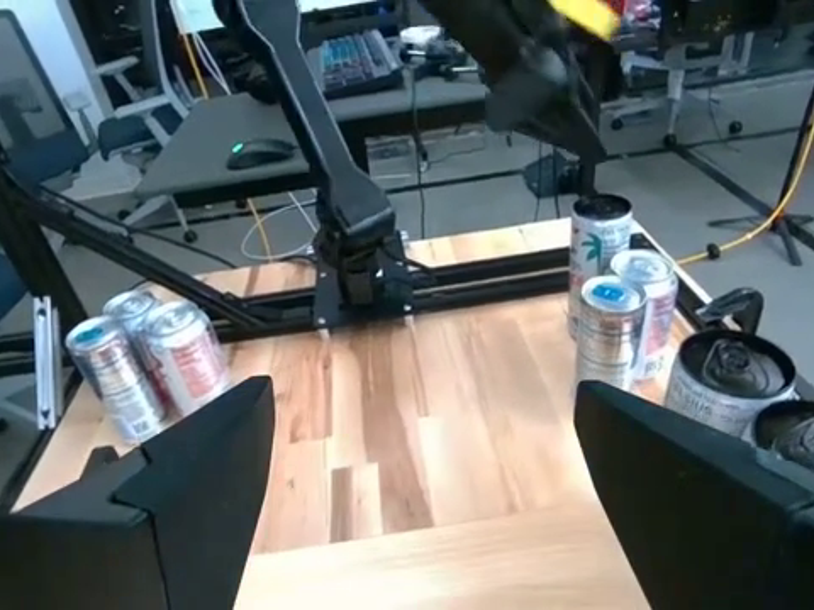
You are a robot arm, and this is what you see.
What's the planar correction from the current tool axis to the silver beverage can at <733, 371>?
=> Shift 0.171 metres right and 0.078 metres down.
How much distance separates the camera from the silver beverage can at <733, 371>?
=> Estimated at 0.285 metres.
